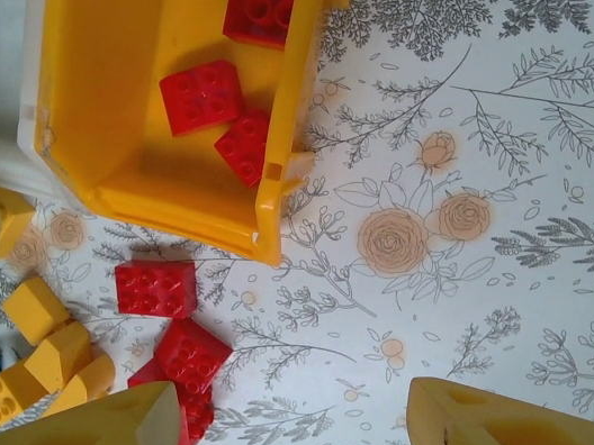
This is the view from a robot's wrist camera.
Q: If I'm looking through this camera, how far away is point x=185, y=16? Use a full sentence.
A: From where the picture was taken, point x=185, y=16 is about 10.1 in away.
Q: camera to the orange-yellow bin at x=105, y=76 distance pls
Use a full sentence.
A: In camera coordinates, the orange-yellow bin at x=105, y=76 has a depth of 9.0 in.
Q: How far off is the orange-yellow bin at x=105, y=76 from point x=231, y=435? Use a full sentence.
A: The segment joining point x=231, y=435 and the orange-yellow bin at x=105, y=76 has a length of 9.6 in.
Q: What is the depth value of point x=475, y=317? Use a full sentence.
A: Point x=475, y=317 has a depth from the camera of 9.9 in.
Q: From where the camera is, is point x=390, y=309 the more distant one compared to point x=231, y=435? Yes or no?
A: No.
Q: In this picture, how far from the camera is point x=314, y=57? Use a full sentence.
A: The camera's distance to point x=314, y=57 comes out to 8.3 in.
